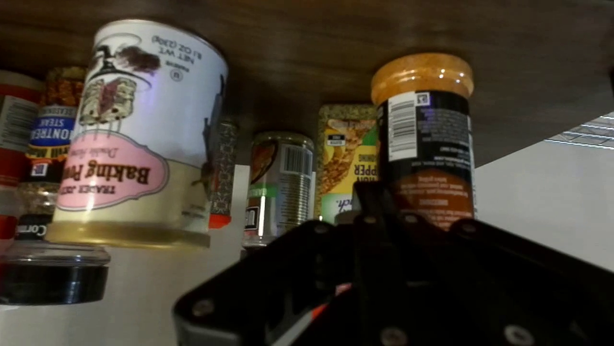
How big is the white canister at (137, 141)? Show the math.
Actual size ≈ 9.9 cm
Opposite edges: (126, 246), (151, 21)
Size in the image = √((151 - 126)² + (246 - 21)²) = 226 px
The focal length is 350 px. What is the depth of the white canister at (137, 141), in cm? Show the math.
Distance from the camera = focal length · actual size / size in the image = 350 · 9.9 / 226 = 15.3 cm
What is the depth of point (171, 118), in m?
0.155
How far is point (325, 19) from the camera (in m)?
0.155
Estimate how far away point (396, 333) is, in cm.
7.0
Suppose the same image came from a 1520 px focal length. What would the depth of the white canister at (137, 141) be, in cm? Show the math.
Distance from the camera = focal length · actual size / size in the image = 1520 · 9.9 / 226 = 66.6 cm
